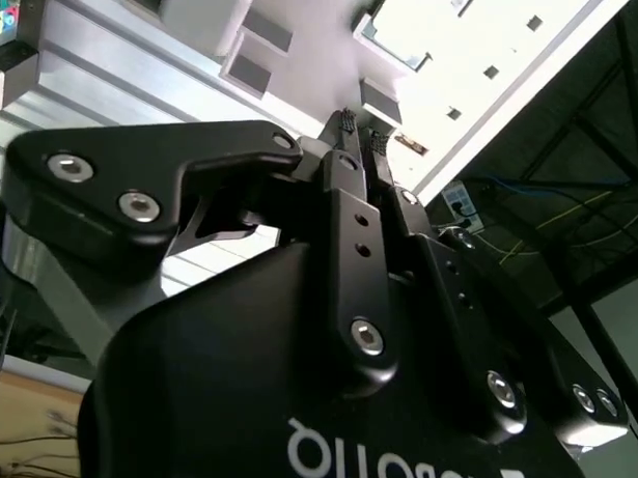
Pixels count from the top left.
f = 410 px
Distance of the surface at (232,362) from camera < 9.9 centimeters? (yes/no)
Yes
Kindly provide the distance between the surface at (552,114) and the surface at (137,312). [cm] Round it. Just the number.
134
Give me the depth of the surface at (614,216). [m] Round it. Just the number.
1.41
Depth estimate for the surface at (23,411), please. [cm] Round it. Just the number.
95
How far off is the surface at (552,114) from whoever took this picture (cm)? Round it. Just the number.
116
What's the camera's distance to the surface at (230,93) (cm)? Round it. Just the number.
32
